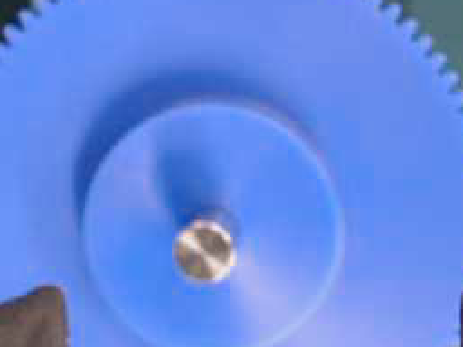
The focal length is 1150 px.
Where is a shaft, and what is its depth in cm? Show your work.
Position in the image: (203, 248)
Edges: (205, 219), (205, 282)
Apparent span = 282 - 219 = 63 px
Real span ≈ 1.3 cm
Distance = focal length · real span / apparent span = 1150 · 1.3 / 63 = 23.7 cm
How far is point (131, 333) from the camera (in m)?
0.267
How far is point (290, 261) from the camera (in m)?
0.255
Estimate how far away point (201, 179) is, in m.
0.249
